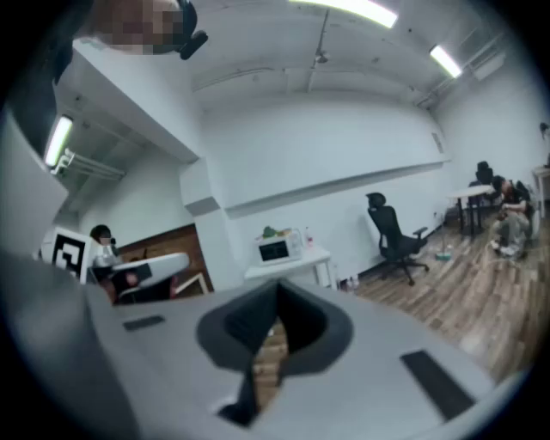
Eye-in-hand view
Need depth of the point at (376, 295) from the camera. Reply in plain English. The photo places the point at (376, 295) at a depth of 1.17 metres.
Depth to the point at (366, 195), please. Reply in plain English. From the viewpoint of this photo, the point at (366, 195) is 1.41 metres away.
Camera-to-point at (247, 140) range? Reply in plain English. From where the picture was taken, the point at (247, 140) is about 1.53 metres away.
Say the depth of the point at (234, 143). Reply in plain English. In this image, the depth of the point at (234, 143) is roughly 1.53 metres.
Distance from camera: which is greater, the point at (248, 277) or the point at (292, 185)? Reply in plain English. In this photo, of the point at (248, 277) and the point at (292, 185), the more distant one is the point at (292, 185).
